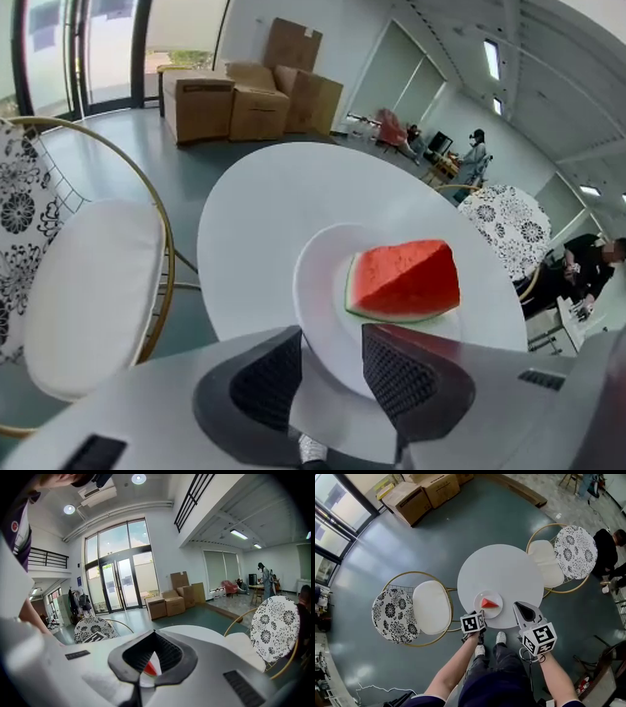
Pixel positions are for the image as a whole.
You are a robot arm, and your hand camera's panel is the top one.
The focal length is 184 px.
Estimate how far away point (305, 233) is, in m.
0.178
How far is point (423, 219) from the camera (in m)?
0.306
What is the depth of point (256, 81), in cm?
138.8
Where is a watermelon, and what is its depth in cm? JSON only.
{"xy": [405, 282], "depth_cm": 12.7}
